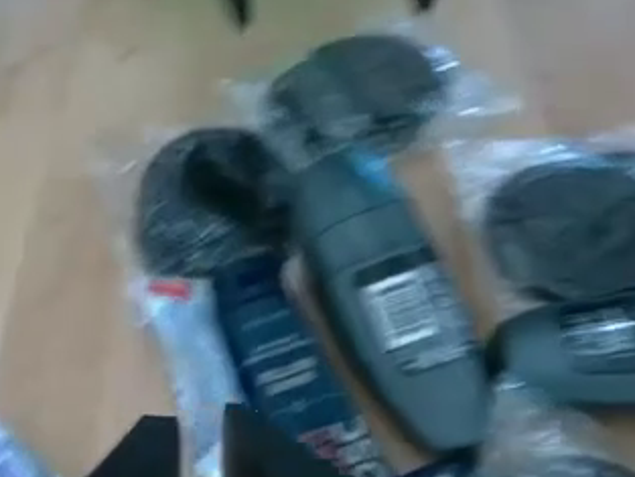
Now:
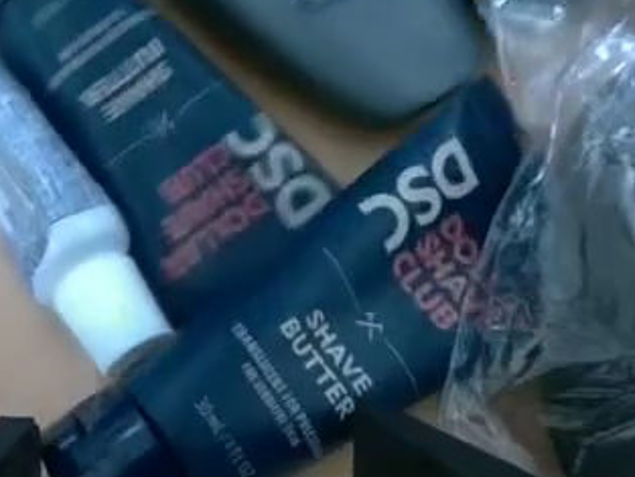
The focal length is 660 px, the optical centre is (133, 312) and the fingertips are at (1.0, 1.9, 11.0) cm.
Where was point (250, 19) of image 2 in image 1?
[367, 365]
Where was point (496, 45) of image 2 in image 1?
[492, 414]
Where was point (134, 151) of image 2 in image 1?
[280, 414]
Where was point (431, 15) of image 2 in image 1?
[470, 398]
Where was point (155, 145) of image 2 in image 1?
[292, 415]
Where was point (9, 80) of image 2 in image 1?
[224, 347]
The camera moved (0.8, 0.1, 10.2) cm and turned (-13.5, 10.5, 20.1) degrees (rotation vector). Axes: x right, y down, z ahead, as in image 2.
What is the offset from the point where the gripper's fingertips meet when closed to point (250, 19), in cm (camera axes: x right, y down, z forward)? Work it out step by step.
In image 1: (367, 365)
Lens distortion: small
With the camera's turn undone = (367, 365) rotated by (13.5, -10.5, -20.1) degrees = (220, 151)
Shift in y = 151 − 19 = 132 px
Pixels from centre = 151 − 312 = -161 px
Depth = (focal length × move down − pixels from centre × move ahead) ÷ shift = (660 × 0.1 − (-161) × 10.2) ÷ 132 = (66 − (-1642.2)) ÷ 132 = 1708.2 ÷ 132 = 12.9 cm
Right of the camera = (x − centre x) × depth ÷ focal length = (250 − 133) × 12.9 ÷ 660 = 2.3 cm
Down from the camera = (y − centre y) × depth ÷ focal length = (19 − 312) × 12.9 ÷ 660 = -5.7 cm
From the fingertips = (right, down, depth) − fingertips = (2.3, -5.7, 12.9) − (1.0, 1.9, 11.0) = (1.3, -7.6, 1.9) cm
Between the fingers? no
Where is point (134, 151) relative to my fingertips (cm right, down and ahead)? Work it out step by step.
In image 1: (280, 414)
Lens distortion: small
With the camera's turn undone = (280, 414) rotated by (13.5, -10.5, -20.1) degrees = (157, 225)
Shift in y = 225 − 151 = 74 px
Pixels from centre = 225 − 312 = -87 px
Depth = (focal length × move down − pixels from centre × move ahead) ÷ shift = (660 × 0.1 − (-87) × 10.2) ÷ 74 = (66 − (-887.4)) ÷ 74 = 953.4 ÷ 74 = 12.9 cm
Right of the camera = (x − centre x) × depth ÷ focal length = (134 − 133) × 12.9 ÷ 660 = 0.0 cm
Down from the camera = (y − centre y) × depth ÷ focal length = (151 − 312) × 12.9 ÷ 660 = -3.1 cm
From the fingertips = (right, down, depth) − fingertips = (0.0, -3.1, 12.9) − (1.0, 1.9, 11.0) = (-1.0, -5.0, 1.9) cm
Between the fingers? no
